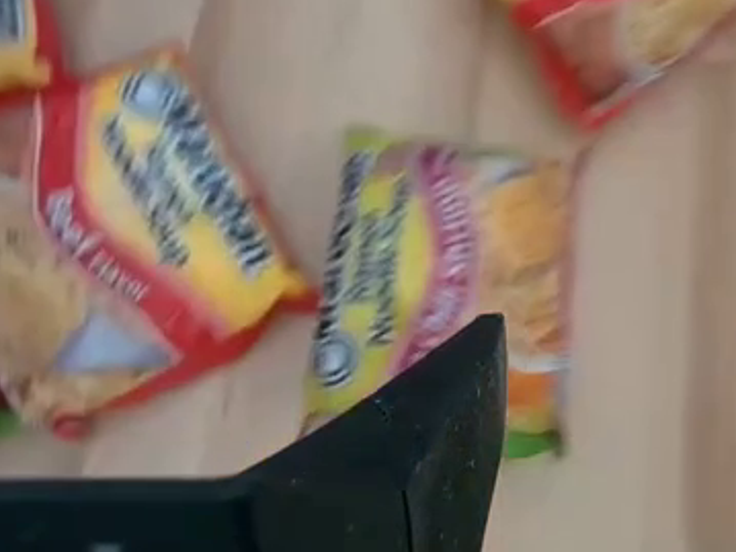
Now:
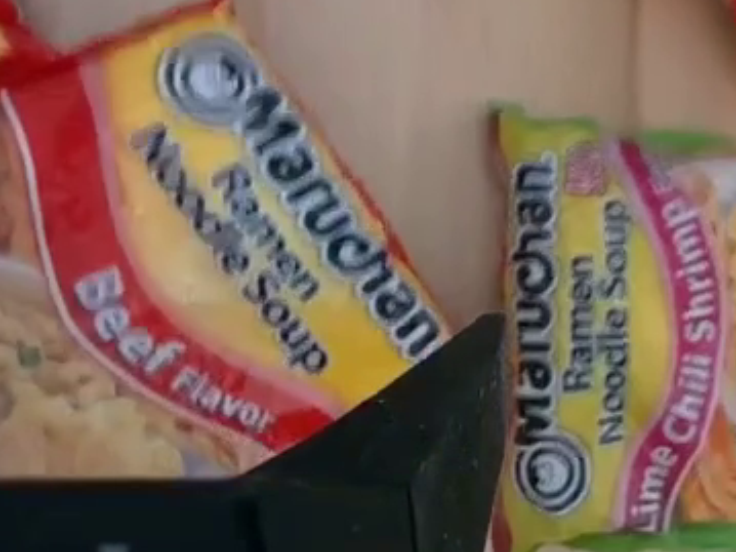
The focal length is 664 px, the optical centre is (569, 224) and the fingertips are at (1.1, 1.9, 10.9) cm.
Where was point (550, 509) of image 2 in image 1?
[327, 385]
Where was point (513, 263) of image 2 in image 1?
[336, 216]
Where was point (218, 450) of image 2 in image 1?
[110, 309]
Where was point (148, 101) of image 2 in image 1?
[113, 104]
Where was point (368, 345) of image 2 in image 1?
[216, 255]
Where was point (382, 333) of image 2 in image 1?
[228, 249]
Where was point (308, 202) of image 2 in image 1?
[201, 167]
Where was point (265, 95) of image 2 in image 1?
[182, 104]
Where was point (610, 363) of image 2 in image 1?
[382, 284]
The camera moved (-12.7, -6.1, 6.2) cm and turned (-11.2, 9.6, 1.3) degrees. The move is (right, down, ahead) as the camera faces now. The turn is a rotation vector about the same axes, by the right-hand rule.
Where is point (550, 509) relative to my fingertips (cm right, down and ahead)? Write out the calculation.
Same point in image 1: (327, 385)
Lens distortion: small
With the camera's turn undone = (327, 385) rotated by (11.2, -9.6, -1.3) degrees = (203, 266)
Shift in x = 203 - 550 = -347 px
Pixels from centre = 203 - 569 = -366 px
Depth = (focal length * move right - pixels from centre * move ahead) / shift = (664 * (-12.7) - (-366) * 6.2) / (-347) = (-8432.8 - (-2269.2)) / (-347) = -6163.6 / (-347) = 17.8 cm
Right of the camera = (x - centre x) * depth / focal length = (550 - 569) * 17.8 / 664 = -0.5 cm
Down from the camera = (y - centre y) * depth / focal length = (509 - 224) * 17.8 / 664 = 7.6 cm
From the fingertips = (right, down, depth) - fingertips = (-0.5, 7.6, 17.8) - (1.1, 1.9, 10.9) = (-1.6, 5.7, 6.9) cm
Between the fingers? no
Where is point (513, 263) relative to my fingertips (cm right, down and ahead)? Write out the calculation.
Same point in image 1: (336, 216)
Lens distortion: small
With the camera's turn undone = (336, 216) rotated by (11.2, -9.6, -1.3) degrees = (193, 85)
Shift in x = 193 - 513 = -320 px
Pixels from centre = 193 - 569 = -376 px
Depth = (focal length * move right - pixels from centre * move ahead) / shift = (664 * (-12.7) - (-376) * 6.2) / (-320) = (-8432.8 - (-2331.2)) / (-320) = -6101.6 / (-320) = 19.1 cm
Right of the camera = (x - centre x) * depth / focal length = (513 - 569) * 19.1 / 664 = -1.6 cm
Down from the camera = (y - centre y) * depth / focal length = (263 - 224) * 19.1 / 664 = 1.1 cm
From the fingertips = (right, down, depth) - fingertips = (-1.6, 1.1, 19.1) - (1.1, 1.9, 10.9) = (-2.7, -0.8, 8.2) cm
Between the fingers? no
